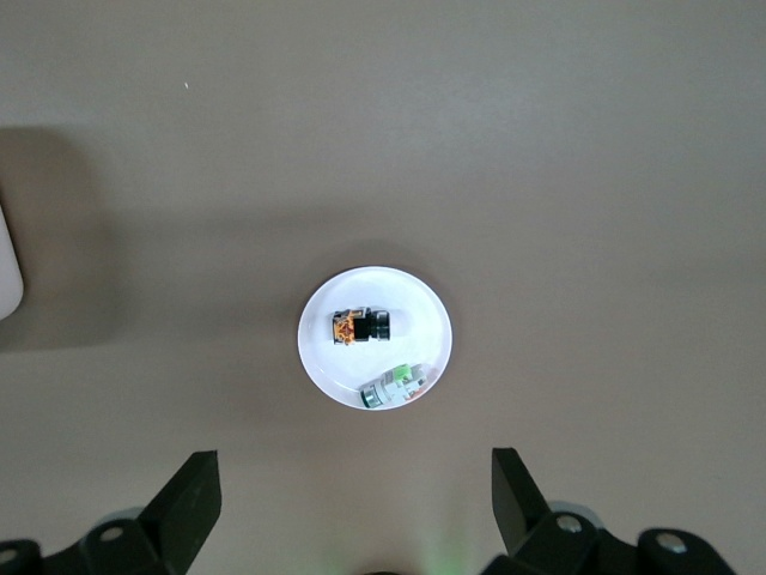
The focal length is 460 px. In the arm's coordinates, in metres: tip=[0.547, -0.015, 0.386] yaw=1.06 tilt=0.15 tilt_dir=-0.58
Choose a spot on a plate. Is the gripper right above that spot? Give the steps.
Plate: pixel (341, 370)
Spot straight below the gripper: (376, 251)
Error right in the picture ~ -0.046 m
Error up in the picture ~ -0.149 m
Picture right, in the arm's axes = (cos(yaw), sin(yaw)) = (cos(1.06), sin(1.06)) = (0.489, 0.872)
Picture up, in the arm's axes = (-sin(yaw), cos(yaw)) = (-0.872, 0.489)
Move = error right * picture right + error up * picture up = -0.046 * (0.489, 0.872) + (-0.149) * (-0.872, 0.489) = (0.107, -0.113) m
New position = tip + move = (0.547, -0.015) + (0.107, -0.113) = (0.654, -0.128) m
Length of the move = sqrt(0.107**2 + (-0.113)**2) = 0.156 m
Lined up (within 0.02 m)? 0.156 >= 0.02, so no
